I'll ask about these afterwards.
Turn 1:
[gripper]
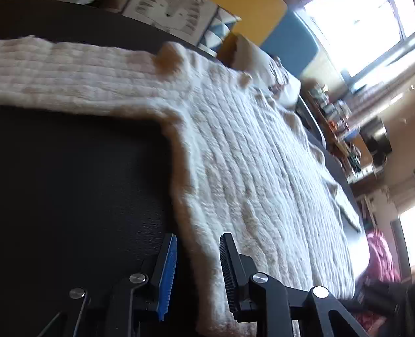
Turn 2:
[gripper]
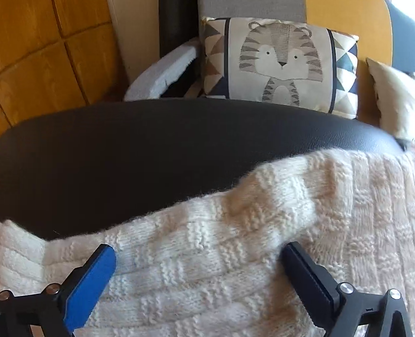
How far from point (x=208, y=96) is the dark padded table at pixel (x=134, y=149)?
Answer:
~45.8 centimeters
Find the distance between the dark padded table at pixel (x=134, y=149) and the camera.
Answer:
~18.9 centimeters
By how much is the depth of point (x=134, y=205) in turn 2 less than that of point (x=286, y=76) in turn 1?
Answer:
80.7 centimeters
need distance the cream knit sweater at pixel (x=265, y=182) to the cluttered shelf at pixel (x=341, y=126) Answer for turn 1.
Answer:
~159.3 centimeters
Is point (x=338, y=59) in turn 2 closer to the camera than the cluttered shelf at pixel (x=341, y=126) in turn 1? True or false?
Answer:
true
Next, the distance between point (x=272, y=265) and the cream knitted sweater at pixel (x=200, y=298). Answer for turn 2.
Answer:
~4.3 centimeters
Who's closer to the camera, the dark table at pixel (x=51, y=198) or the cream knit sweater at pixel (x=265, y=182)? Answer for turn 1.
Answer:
the dark table
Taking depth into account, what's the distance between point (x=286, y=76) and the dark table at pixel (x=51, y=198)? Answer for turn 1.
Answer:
~112.8 centimeters
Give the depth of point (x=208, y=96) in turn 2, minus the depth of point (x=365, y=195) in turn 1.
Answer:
-160.0 centimeters
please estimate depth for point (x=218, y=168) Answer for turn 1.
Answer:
~18.7 centimeters
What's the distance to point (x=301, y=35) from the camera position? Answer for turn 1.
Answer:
~87.8 centimeters
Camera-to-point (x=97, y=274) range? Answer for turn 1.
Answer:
~9.6 centimeters
